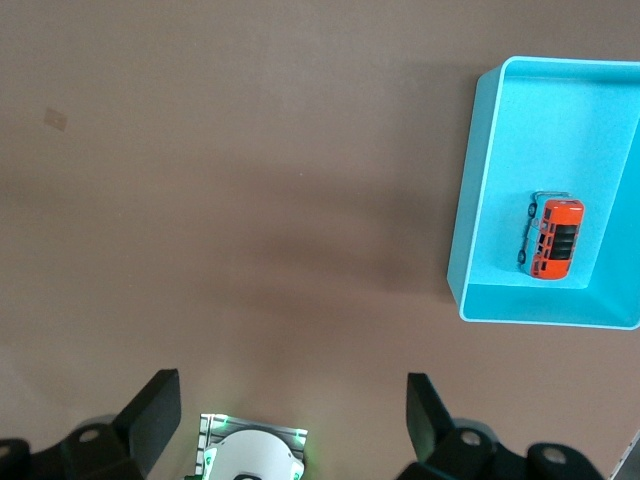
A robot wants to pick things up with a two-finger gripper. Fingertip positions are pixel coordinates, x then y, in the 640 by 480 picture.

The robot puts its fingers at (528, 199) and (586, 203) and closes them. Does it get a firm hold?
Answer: No

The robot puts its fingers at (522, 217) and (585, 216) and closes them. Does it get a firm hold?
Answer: Yes

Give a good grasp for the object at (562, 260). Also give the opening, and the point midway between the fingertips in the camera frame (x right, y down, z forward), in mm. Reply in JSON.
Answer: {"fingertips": [[519, 234], [578, 243]], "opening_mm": 86, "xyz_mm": [321, -4, 544]}

